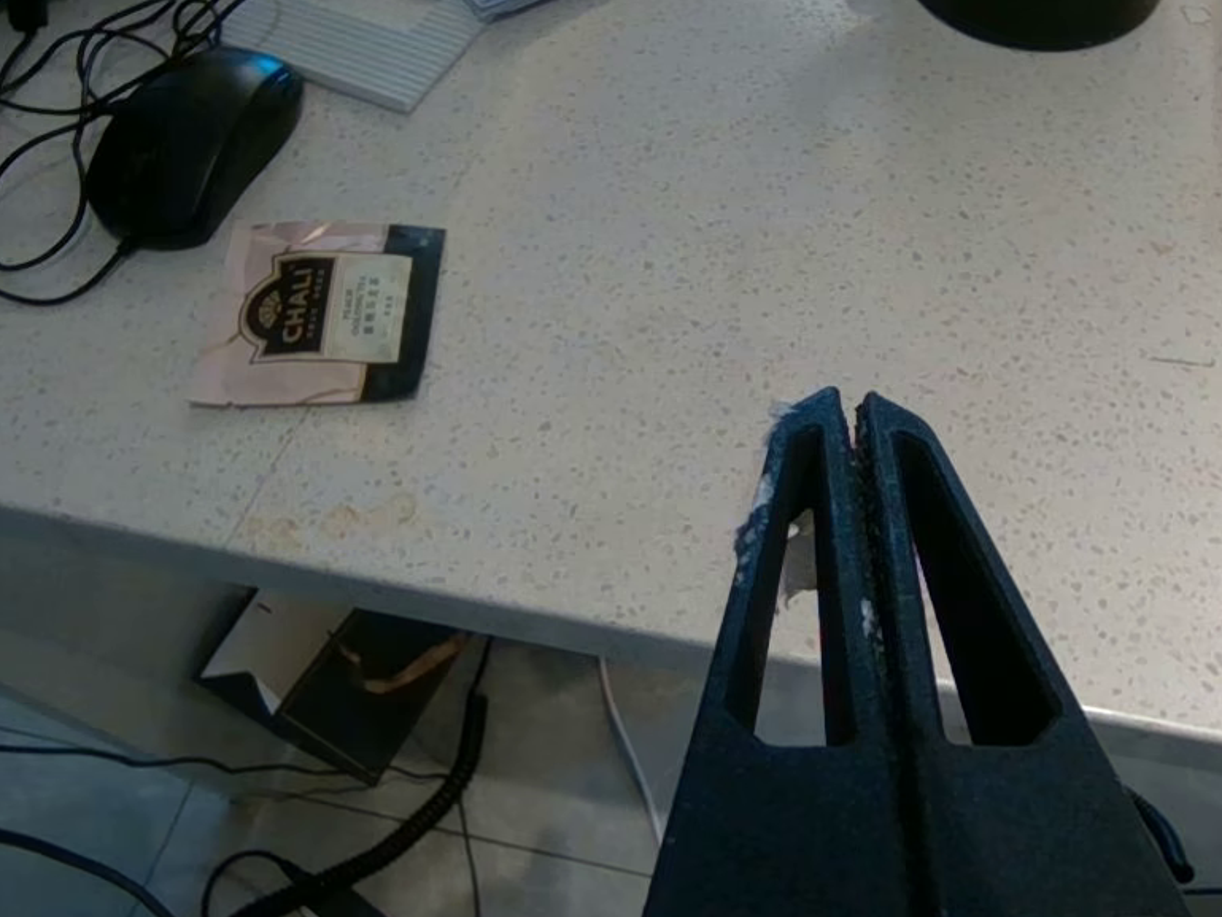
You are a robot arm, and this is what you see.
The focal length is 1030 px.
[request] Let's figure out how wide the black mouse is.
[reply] 7.0 centimeters
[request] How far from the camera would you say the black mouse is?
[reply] 45.5 centimeters
